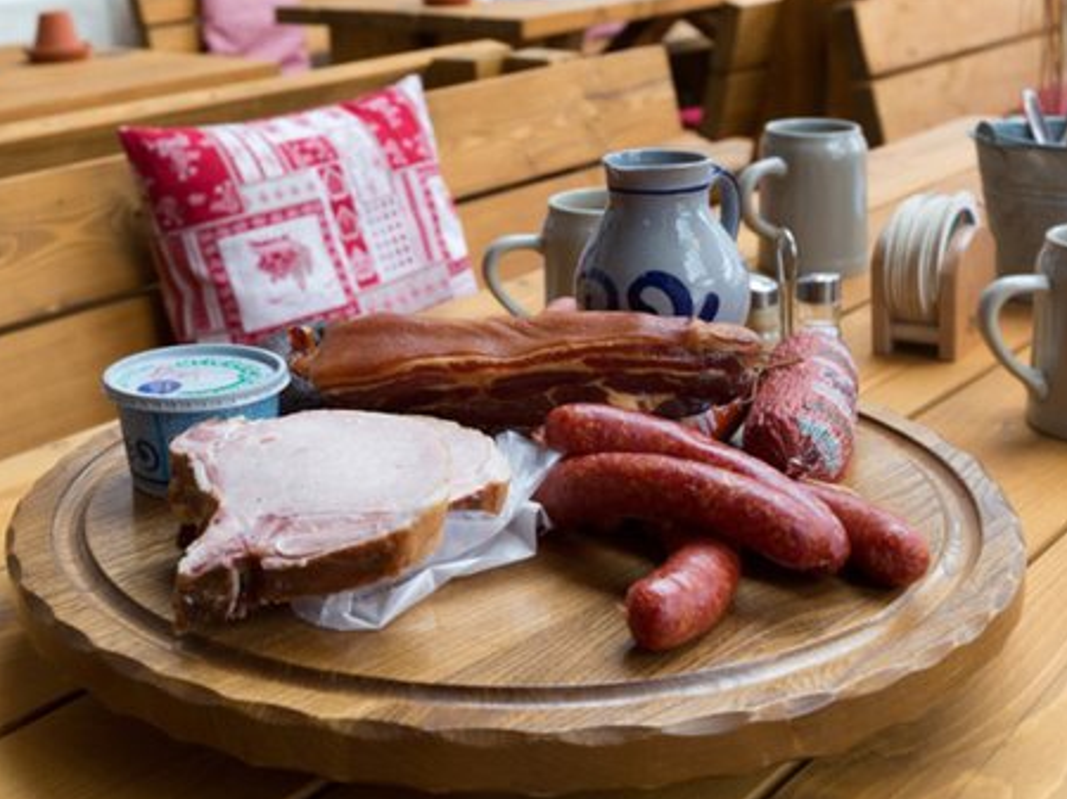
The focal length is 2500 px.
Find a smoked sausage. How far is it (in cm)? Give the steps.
Location: (667, 437)
Endpoints: (558, 408), (928, 555)
Apparent span = sqrt((928 - 558)**2 + (555 - 408)**2) = 398 px
Real span ~ 20.4 cm
Depth = focal length * real span / apparent span = 2500 * 20.4 / 398 = 128.1 cm
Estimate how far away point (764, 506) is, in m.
1.24
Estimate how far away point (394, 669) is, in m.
1.18
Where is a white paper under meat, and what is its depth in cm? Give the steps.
Location: (451, 553)
Endpoints: (335, 629), (558, 456)
Apparent span = sqrt((558 - 335)**2 + (629 - 456)**2) = 282 px
Real span ~ 14.4 cm
Depth = focal length * real span / apparent span = 2500 * 14.4 / 282 = 127.7 cm
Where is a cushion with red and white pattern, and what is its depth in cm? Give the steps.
Location: (299, 219)
Endpoints: (152, 228), (451, 205)
Apparent span = sqrt((451 - 152)**2 + (228 - 205)**2) = 300 px
Real span ~ 26.5 cm
Depth = focal length * real span / apparent span = 2500 * 26.5 / 300 = 220.8 cm
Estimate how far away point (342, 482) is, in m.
1.26
